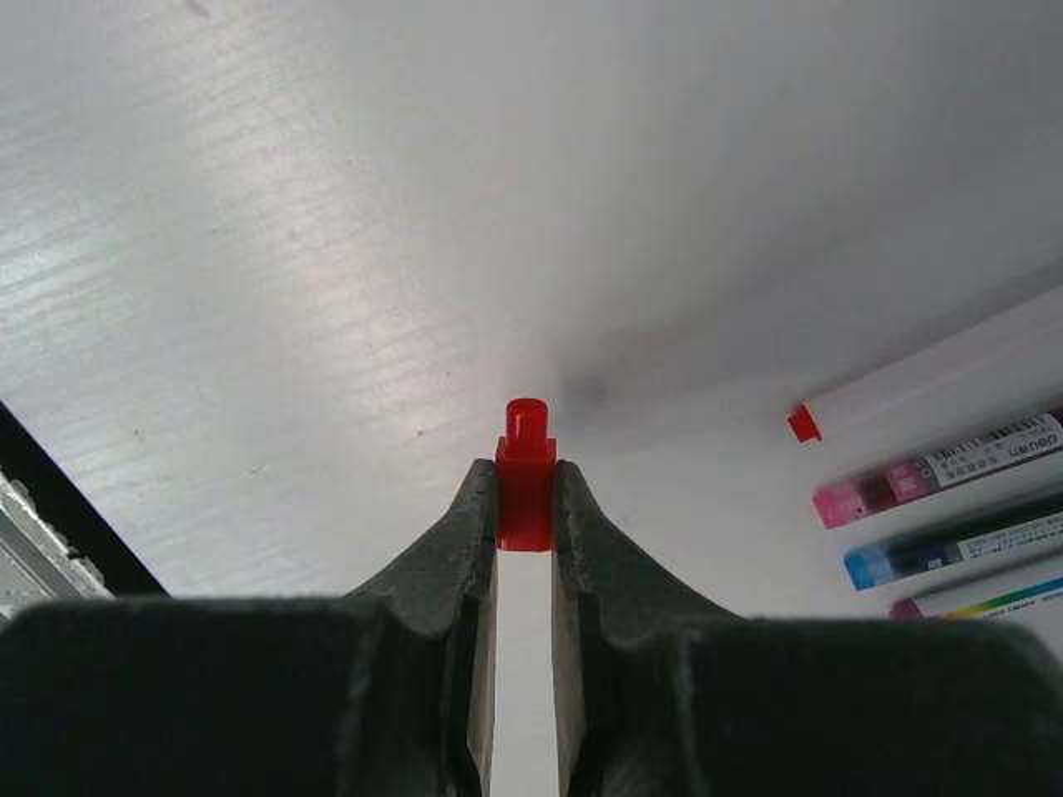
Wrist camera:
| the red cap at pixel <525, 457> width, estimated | 11 millimetres |
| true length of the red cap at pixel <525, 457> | 33 millimetres |
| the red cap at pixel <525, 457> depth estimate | 139 millimetres |
